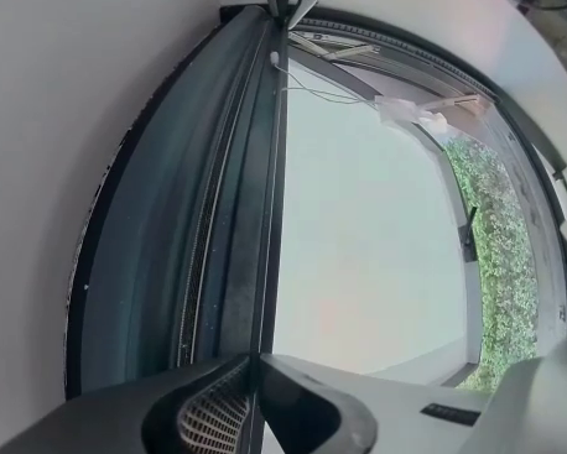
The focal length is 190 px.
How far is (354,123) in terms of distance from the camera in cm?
44.9

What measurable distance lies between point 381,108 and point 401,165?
19.7 cm

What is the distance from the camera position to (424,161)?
22.58 inches

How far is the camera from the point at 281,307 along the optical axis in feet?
0.694

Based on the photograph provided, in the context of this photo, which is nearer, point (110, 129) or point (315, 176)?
point (110, 129)

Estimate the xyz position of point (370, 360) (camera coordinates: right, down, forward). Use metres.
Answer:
(0.143, 0.201, 0.236)

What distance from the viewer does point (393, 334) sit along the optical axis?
27.1 cm

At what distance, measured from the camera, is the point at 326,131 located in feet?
1.253

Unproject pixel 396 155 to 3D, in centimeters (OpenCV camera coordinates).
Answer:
(31.3, -20.4, 48.4)

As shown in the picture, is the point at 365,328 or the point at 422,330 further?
the point at 422,330

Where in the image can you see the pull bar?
[266, 189]

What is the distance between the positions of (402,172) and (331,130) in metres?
0.230

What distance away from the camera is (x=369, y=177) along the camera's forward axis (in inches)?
15.05

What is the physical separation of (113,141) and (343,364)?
390mm

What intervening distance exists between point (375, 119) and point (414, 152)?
0.562 feet

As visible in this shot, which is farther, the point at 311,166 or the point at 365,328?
the point at 311,166

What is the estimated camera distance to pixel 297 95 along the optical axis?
1.315ft

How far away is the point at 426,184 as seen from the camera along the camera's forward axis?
51.3cm
